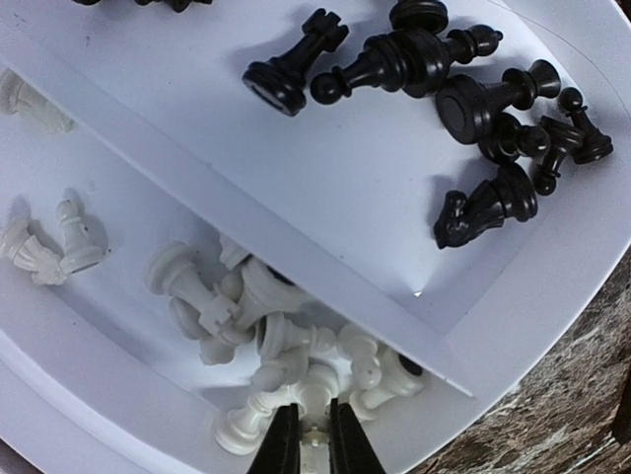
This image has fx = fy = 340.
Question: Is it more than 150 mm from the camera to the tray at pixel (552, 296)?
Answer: no

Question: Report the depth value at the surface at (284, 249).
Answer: about 82 mm

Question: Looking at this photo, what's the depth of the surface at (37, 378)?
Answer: about 124 mm

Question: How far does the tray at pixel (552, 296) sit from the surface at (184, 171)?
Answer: about 104 mm

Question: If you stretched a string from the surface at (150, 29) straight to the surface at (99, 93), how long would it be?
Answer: about 25 mm

